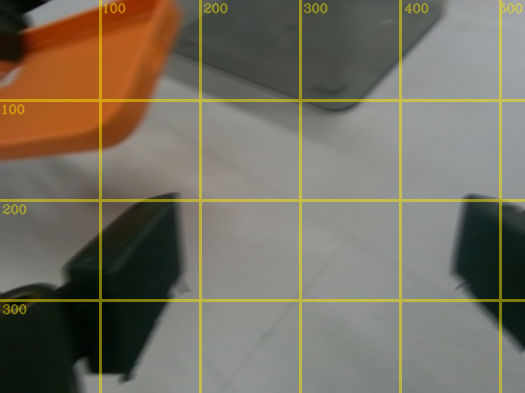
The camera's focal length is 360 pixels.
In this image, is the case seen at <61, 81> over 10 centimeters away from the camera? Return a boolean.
true
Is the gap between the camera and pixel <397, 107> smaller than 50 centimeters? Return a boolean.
true
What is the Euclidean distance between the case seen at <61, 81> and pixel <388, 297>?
18.2 centimeters
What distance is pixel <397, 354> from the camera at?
15.0 centimeters
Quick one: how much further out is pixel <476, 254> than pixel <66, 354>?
3.3 centimeters
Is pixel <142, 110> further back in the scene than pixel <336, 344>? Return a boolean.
false
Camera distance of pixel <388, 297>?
16.5 centimeters
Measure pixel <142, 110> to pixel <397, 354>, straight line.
14.3 centimeters
